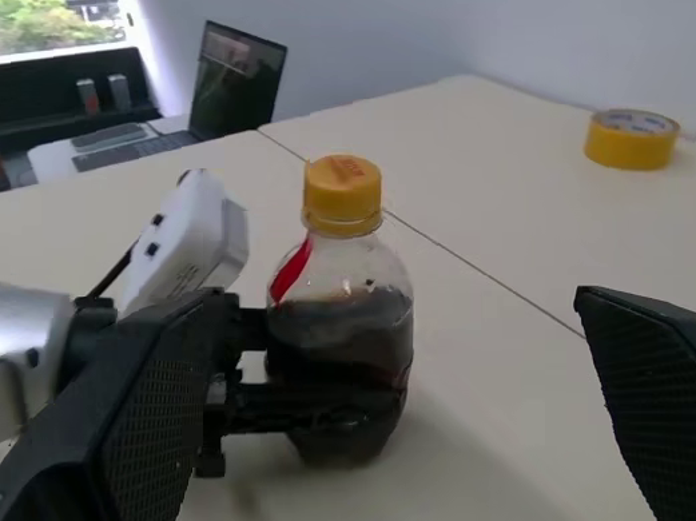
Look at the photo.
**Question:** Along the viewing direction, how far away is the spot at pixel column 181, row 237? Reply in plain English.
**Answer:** The camera's distance to the spot at pixel column 181, row 237 comes out to 179 millimeters.

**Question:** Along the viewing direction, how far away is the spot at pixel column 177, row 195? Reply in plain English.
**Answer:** The camera's distance to the spot at pixel column 177, row 195 comes out to 200 millimeters.

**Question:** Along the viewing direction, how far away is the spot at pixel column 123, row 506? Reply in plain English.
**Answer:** The camera's distance to the spot at pixel column 123, row 506 comes out to 62 millimeters.

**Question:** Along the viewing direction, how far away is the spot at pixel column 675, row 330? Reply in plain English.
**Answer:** The camera's distance to the spot at pixel column 675, row 330 comes out to 75 millimeters.

